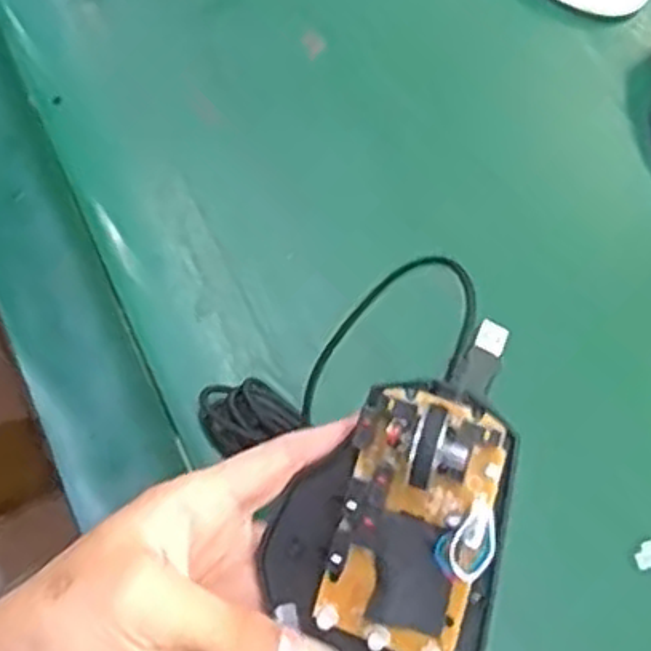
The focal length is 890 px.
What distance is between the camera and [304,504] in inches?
12.33

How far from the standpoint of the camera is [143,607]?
272 mm

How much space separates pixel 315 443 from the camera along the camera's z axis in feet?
1.028

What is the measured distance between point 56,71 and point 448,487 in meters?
0.280

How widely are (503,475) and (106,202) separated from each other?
8.75 inches

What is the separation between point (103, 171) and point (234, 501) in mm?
187

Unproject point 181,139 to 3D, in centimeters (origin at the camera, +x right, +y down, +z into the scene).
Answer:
(-7.3, -9.4, 43.9)

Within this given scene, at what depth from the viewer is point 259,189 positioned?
0.449 m

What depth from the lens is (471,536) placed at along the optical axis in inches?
11.47

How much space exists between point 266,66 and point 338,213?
87 millimetres

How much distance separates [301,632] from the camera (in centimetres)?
30.4

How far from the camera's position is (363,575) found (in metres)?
0.302

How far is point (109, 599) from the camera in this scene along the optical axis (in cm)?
27.5

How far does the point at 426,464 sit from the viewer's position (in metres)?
0.278

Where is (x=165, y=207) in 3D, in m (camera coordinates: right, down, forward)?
(-0.078, -0.058, 0.422)

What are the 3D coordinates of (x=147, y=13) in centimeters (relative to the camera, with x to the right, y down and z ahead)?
(-9.3, -16.4, 44.8)
